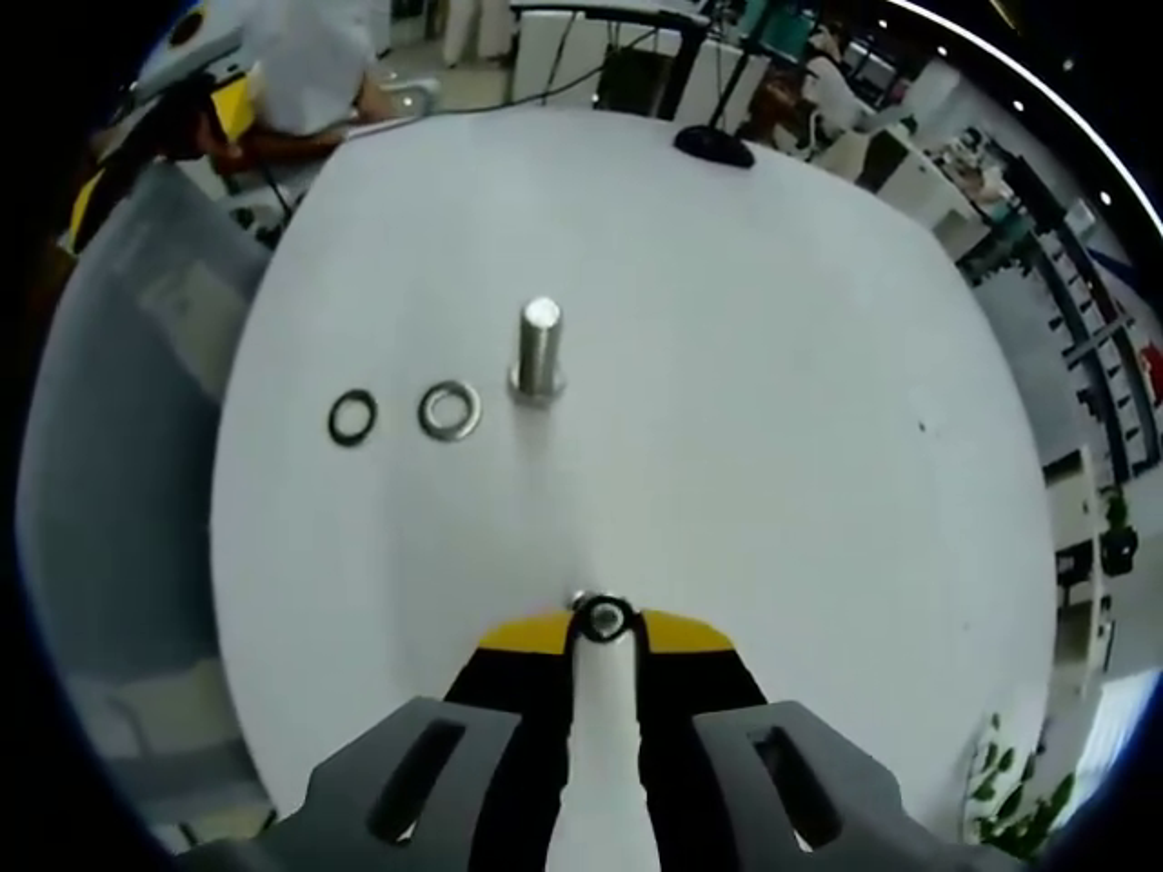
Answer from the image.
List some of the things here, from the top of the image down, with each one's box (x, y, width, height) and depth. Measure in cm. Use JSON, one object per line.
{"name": "black round stand base", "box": [674, 125, 80, 44], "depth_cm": 33.7}
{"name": "silver metal bolt", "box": [511, 298, 52, 107], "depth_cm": 19.3}
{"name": "silver metal washer", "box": [418, 380, 64, 61], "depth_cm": 19.9}

